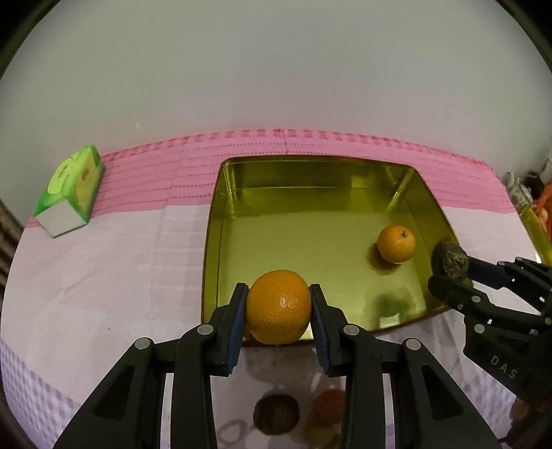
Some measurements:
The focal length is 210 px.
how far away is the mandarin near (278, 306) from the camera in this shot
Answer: 9.3 centimeters
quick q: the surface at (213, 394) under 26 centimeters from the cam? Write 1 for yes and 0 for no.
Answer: 1
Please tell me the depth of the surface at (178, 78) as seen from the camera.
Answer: 22.5 centimeters
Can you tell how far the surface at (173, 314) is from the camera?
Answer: 16.1 centimeters
